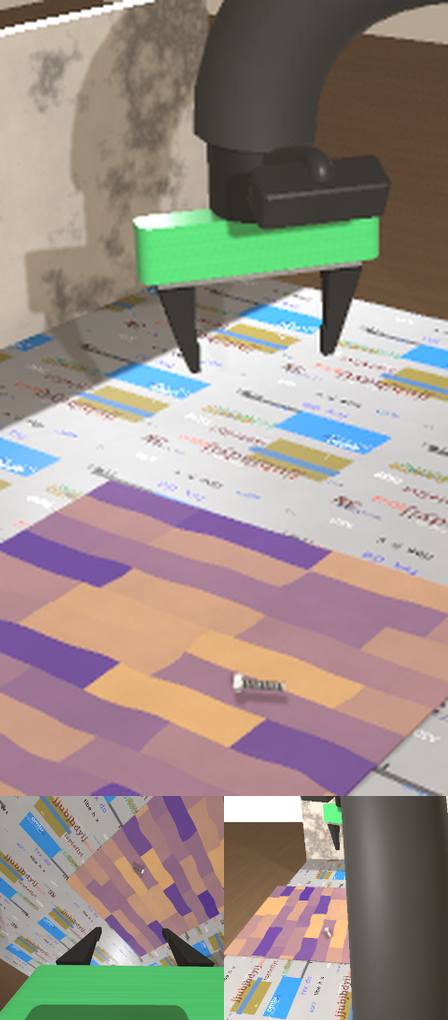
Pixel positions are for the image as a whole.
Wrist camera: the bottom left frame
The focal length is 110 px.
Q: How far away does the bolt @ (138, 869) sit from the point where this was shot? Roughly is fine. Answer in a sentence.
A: From the viewpoint of this photo, the bolt @ (138, 869) is 28 cm away.
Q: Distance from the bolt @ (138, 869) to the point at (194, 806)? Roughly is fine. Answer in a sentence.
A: Taking depth into account, the point at (194, 806) and the bolt @ (138, 869) are 17 cm apart.
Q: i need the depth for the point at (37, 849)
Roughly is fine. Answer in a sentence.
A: The depth of the point at (37, 849) is 30 cm.
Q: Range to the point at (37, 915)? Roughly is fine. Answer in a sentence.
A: From where the picture was taken, the point at (37, 915) is about 39 cm away.
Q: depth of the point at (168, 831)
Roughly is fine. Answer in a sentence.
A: Seen from the camera, the point at (168, 831) lies at a depth of 24 cm.
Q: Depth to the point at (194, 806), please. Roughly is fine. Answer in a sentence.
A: Measured from the camera, the point at (194, 806) is 21 cm away.
